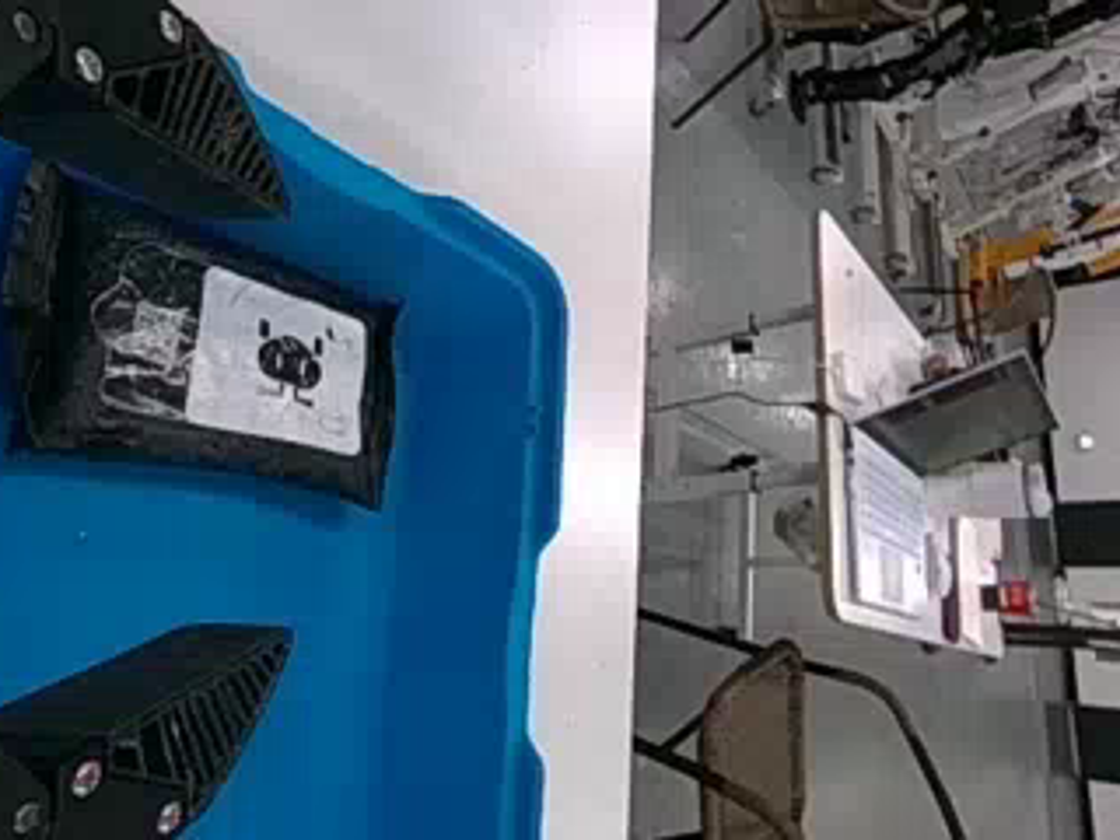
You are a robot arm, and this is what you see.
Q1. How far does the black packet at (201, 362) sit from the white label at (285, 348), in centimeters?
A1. 3.2 centimeters

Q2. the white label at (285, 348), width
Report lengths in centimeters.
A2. 6.2 centimeters

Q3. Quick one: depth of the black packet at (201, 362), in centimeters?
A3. 24.7 centimeters

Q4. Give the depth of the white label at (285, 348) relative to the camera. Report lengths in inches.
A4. 10.7 inches

